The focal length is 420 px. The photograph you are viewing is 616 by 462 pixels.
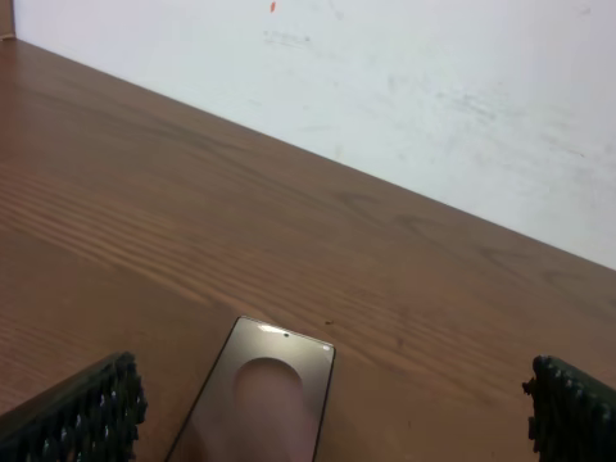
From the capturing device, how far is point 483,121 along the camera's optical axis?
21.51 inches

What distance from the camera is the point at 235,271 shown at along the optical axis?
0.361 m

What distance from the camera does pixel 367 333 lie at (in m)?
0.344

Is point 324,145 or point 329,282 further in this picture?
point 324,145

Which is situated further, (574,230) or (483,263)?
(574,230)

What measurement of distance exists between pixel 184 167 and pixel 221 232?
0.396 ft

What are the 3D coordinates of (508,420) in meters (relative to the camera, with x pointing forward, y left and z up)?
(0.310, -0.156, -0.148)

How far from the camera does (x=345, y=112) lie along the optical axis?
582mm

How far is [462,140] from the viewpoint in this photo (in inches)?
22.23

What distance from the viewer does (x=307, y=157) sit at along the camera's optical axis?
59.7 cm

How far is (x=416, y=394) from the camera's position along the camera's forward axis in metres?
0.307

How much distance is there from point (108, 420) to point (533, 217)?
2.093ft

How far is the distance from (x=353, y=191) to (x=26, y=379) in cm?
40.0

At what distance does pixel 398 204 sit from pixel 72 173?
0.374 metres

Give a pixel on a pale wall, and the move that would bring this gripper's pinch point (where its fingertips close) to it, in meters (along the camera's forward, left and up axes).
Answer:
(512, 128), offset (0.447, -0.271, 0.173)

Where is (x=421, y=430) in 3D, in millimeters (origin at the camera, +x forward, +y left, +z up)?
(282, -79, -139)

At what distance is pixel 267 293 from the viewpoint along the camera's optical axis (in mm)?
350

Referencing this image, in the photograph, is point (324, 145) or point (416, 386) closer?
point (416, 386)
